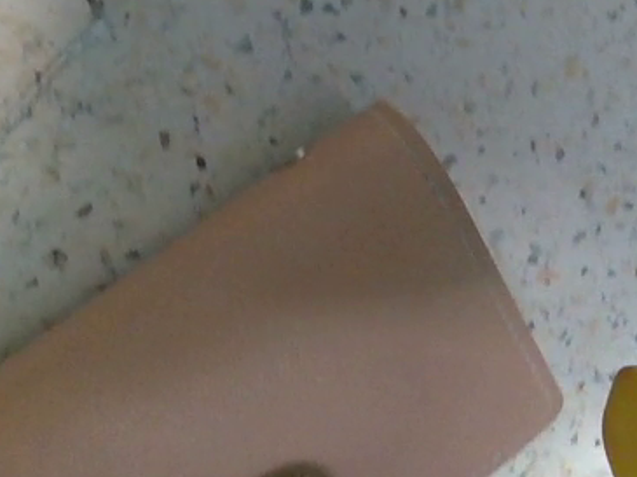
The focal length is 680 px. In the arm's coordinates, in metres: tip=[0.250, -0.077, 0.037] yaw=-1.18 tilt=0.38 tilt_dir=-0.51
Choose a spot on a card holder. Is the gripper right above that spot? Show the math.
Card holder: pixel (257, 362)
Where the gripper would land: (252, 375)
Gap right in the image ~ 0.001 m
Gap up in the image ~ 0.002 m
Image right, in the arm's axes = (cos(yaw), sin(yaw)) = (cos(-1.18), sin(-1.18)) = (0.381, -0.925)
Image up, in the arm's axes = (-sin(yaw), cos(yaw)) = (0.925, 0.381)
Move = gap right * image right + gap up * image up = 0.001 * (0.381, -0.925) + 0.002 * (0.925, 0.381) = (0.002, 0.000) m
New position = tip + move = (0.250, -0.077) + (0.002, 0.000) = (0.252, -0.077) m
Distance to move = sqrt(0.002**2 + 0.000**2) = 0.002 m
Lined up (within 0.02 m)? 0.002 < 0.02, so yes
